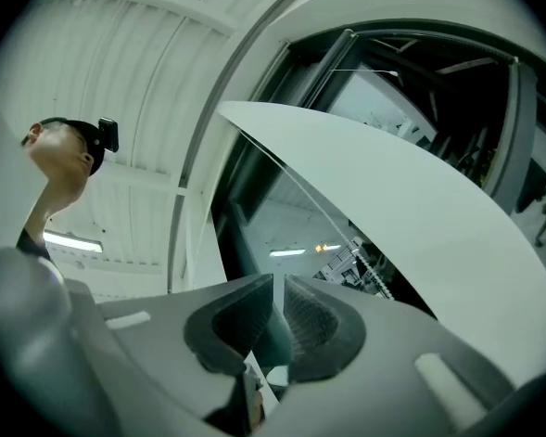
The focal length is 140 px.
pixel <365, 130> depth value	101mm
distance from camera to pixel <247, 240>	1162mm
pixel <374, 136> camera range	95mm
distance from camera to pixel <164, 255>	1803mm
camera-to-pixel <197, 183> distance	1254mm
pixel <238, 150> depth estimate	1191mm
pixel <247, 240> to pixel <247, 89> straight line	1252mm
